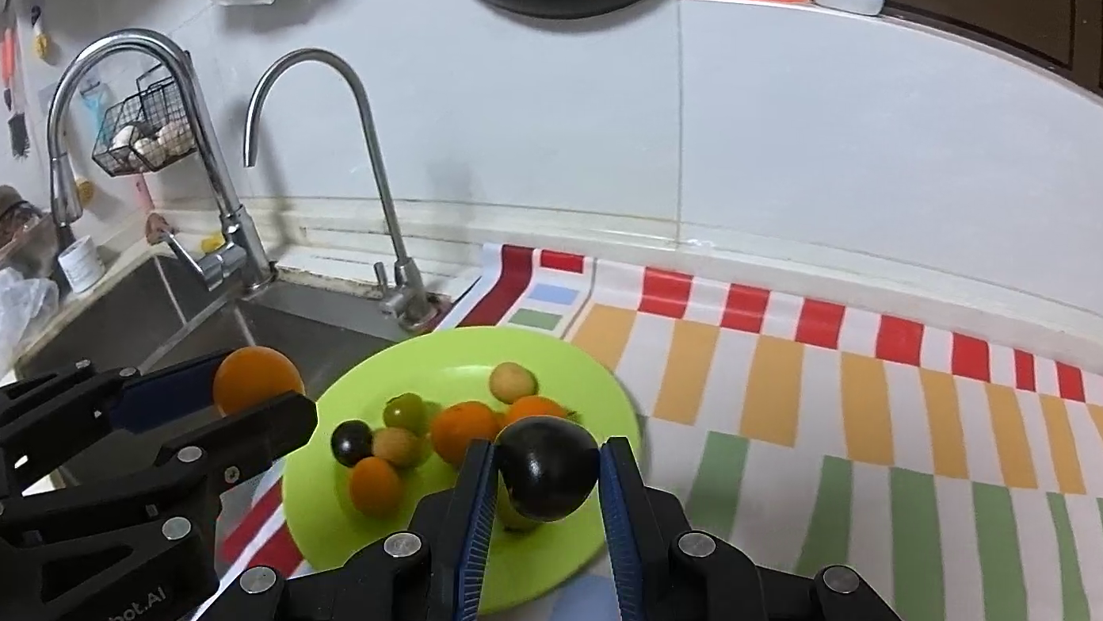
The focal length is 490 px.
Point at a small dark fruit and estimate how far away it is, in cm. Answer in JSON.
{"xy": [547, 457], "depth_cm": 11.6}
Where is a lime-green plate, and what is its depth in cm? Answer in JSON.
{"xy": [445, 368], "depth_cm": 34.9}
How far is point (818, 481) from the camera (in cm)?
25.0
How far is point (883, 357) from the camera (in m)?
0.325
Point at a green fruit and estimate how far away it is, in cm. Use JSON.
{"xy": [406, 411], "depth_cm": 29.6}
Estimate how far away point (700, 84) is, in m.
0.317
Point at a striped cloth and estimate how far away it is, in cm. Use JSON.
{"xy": [855, 418], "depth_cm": 28.2}
